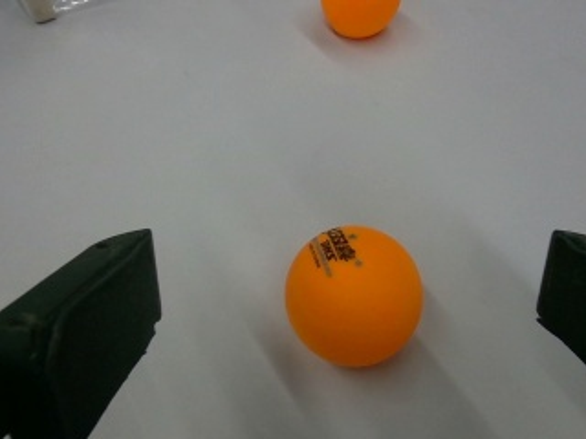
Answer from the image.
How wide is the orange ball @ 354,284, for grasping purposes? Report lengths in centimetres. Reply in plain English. Probably around 3.7 centimetres.
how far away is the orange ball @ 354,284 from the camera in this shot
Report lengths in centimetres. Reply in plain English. Somewhere near 9.8 centimetres.
